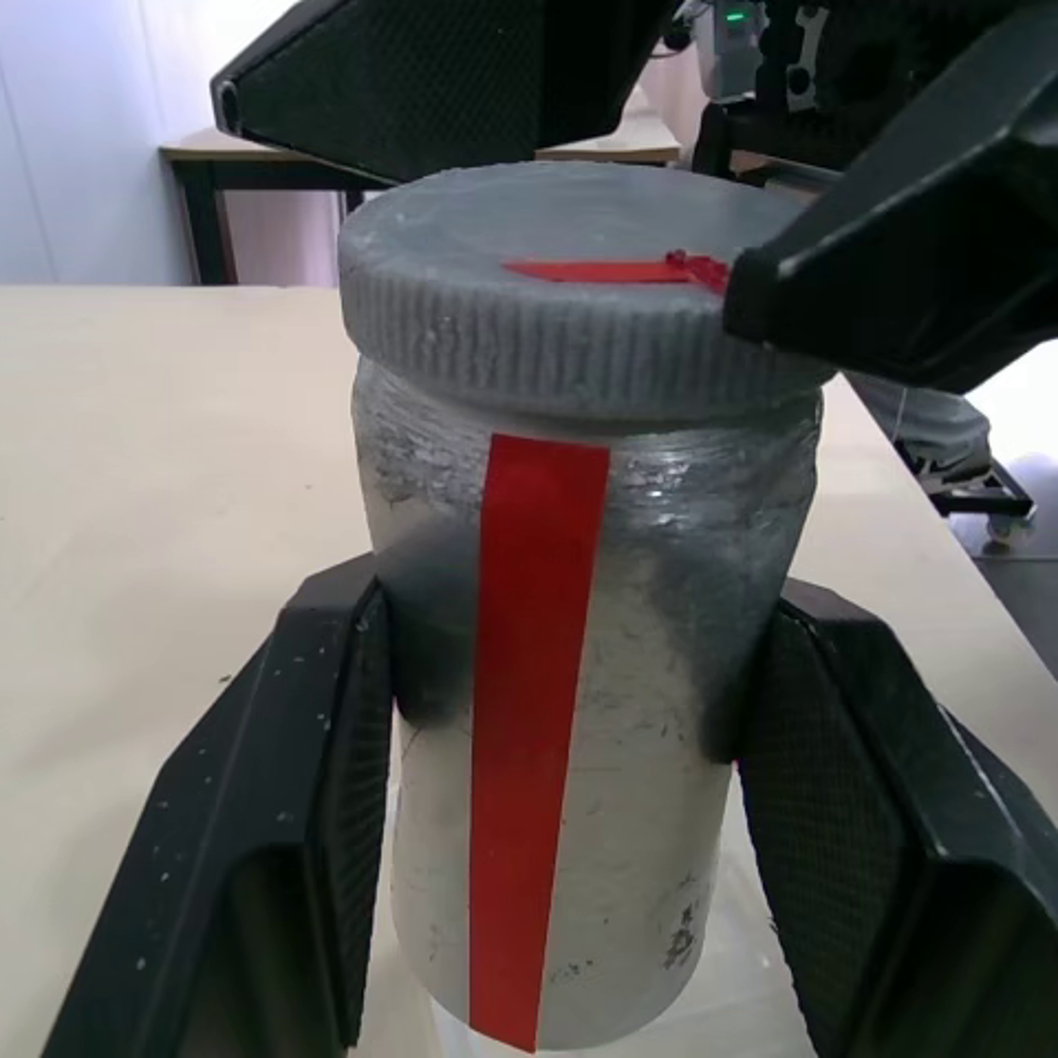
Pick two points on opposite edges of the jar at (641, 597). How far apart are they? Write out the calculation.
Physical size ≈ 3.6 cm
Opposite edges: (392, 620), (785, 584)
Size in the image = √((785 - 392)² + (620 - 584)²) = 395 px
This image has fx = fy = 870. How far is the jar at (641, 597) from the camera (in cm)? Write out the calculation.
Distance = focal length × physical size / size in the image = 870 × 3.6 / 395 = 7.9 cm
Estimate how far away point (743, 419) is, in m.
0.066
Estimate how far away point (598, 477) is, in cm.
6.5
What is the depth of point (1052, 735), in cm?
28.1
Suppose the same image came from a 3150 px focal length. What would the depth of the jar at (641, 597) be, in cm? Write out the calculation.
Distance = focal length × physical size / size in the image = 3150 × 3.6 / 395 = 28.7 cm
